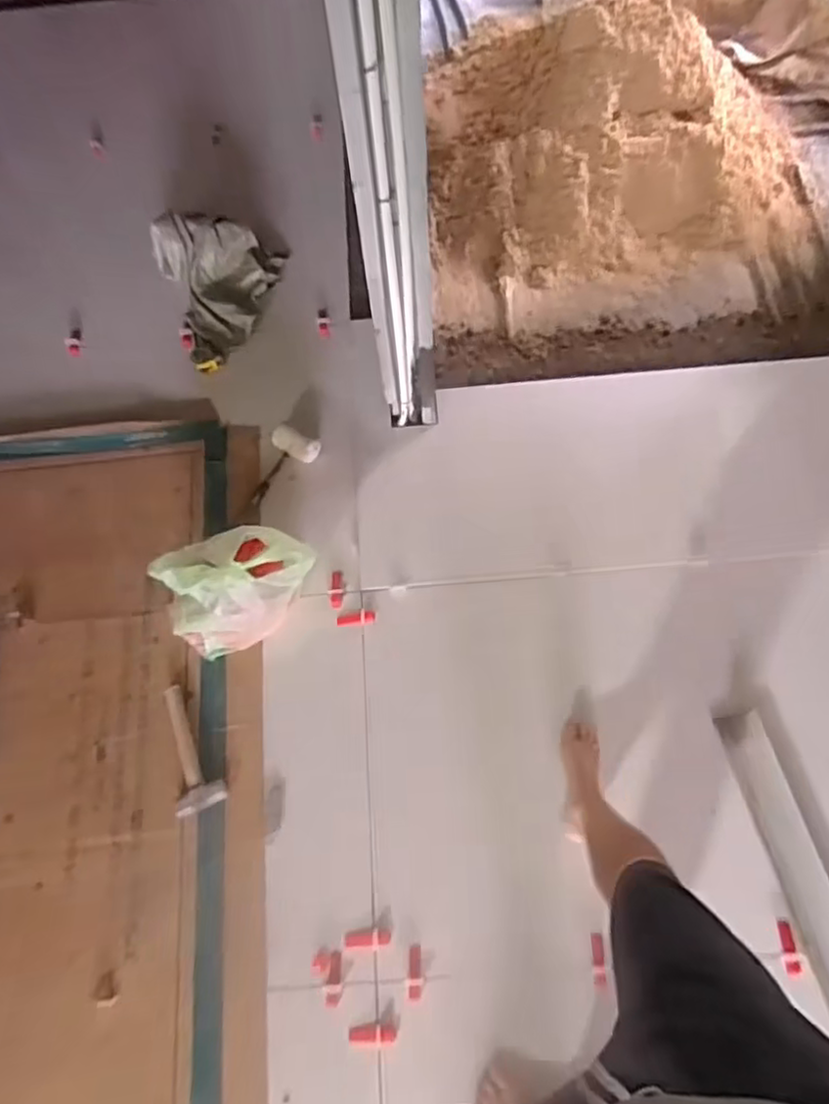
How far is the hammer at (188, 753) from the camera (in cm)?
135.9
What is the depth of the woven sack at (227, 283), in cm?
178.3
